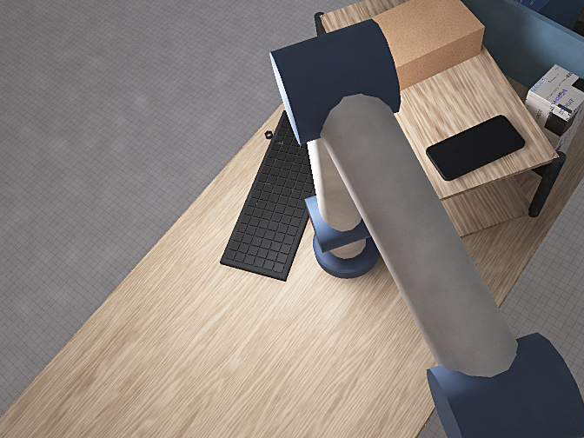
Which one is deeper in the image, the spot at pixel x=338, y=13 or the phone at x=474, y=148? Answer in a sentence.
Of the pair the phone at x=474, y=148 and the spot at pixel x=338, y=13, the one farther out is the spot at pixel x=338, y=13.

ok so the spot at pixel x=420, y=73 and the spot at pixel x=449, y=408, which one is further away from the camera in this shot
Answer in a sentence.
Depth comparison of the spot at pixel x=420, y=73 and the spot at pixel x=449, y=408: the farther is the spot at pixel x=420, y=73.

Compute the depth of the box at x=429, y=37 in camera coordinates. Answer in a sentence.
The range from the camera to the box at x=429, y=37 is 36.3 inches.

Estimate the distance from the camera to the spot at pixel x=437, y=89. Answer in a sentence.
The camera sees the spot at pixel x=437, y=89 at a depth of 37.4 inches.

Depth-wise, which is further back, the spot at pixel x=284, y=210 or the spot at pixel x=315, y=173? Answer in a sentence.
Between the spot at pixel x=284, y=210 and the spot at pixel x=315, y=173, the one lying at greater depth is the spot at pixel x=284, y=210.

